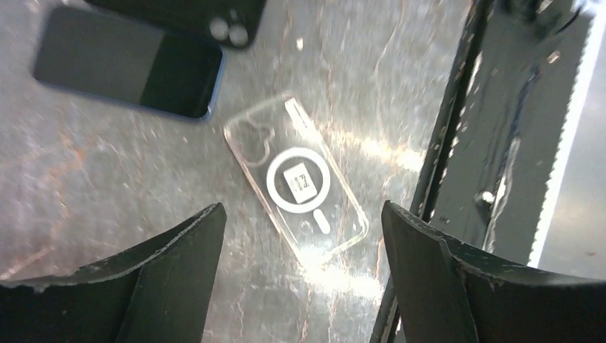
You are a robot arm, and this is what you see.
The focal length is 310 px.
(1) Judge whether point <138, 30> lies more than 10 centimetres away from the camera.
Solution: yes
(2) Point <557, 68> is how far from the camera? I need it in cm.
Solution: 32.0
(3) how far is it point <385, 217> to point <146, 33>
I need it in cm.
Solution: 25.4
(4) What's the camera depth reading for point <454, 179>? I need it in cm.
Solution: 30.5
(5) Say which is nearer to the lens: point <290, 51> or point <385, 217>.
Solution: point <385, 217>
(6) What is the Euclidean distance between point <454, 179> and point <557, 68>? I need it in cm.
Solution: 16.4
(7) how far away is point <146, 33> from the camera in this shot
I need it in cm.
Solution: 26.3
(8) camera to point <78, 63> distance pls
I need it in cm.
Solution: 25.5
